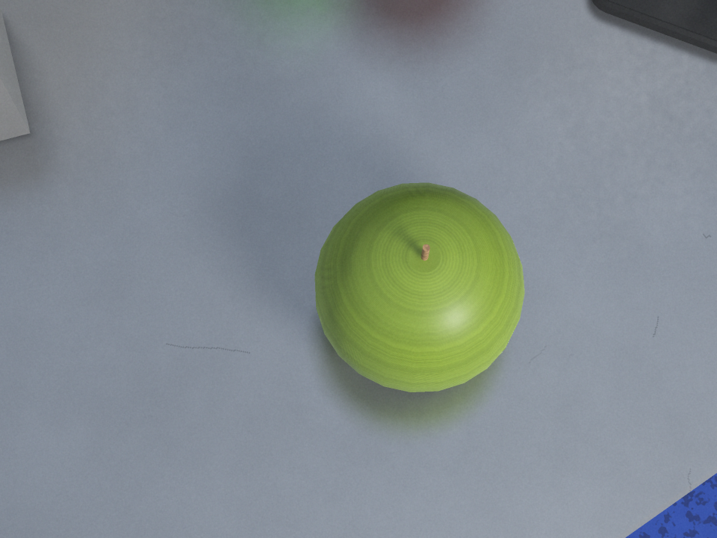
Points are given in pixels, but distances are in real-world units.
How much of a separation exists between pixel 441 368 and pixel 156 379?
119 millimetres

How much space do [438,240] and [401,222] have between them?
1.5 cm

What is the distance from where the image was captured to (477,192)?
54.8cm

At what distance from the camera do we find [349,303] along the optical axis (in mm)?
470

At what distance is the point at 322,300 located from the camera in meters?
0.483

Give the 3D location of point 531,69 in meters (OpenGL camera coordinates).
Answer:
(0.072, 0.083, -0.565)

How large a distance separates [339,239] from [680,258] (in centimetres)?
14.9

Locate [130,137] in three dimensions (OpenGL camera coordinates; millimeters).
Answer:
(-94, 54, -553)

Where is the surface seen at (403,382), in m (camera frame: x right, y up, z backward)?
(0.016, -0.040, -0.480)

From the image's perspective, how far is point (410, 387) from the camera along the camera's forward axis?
0.483 metres

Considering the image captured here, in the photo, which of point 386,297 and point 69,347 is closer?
point 386,297

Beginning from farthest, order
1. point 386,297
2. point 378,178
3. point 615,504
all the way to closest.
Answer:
point 378,178
point 615,504
point 386,297

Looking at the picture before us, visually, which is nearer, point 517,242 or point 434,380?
point 434,380

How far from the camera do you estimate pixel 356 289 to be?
0.467m

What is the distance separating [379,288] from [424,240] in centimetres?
2.3

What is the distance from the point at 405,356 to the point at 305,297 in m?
0.077

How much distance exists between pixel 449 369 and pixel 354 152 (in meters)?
0.119

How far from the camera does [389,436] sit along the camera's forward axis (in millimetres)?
516

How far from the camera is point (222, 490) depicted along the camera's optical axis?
1.671 feet

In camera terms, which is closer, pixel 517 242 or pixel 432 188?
pixel 432 188

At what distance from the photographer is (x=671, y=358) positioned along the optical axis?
527mm

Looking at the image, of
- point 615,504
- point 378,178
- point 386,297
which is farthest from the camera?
point 378,178

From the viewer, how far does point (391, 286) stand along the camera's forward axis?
462 millimetres
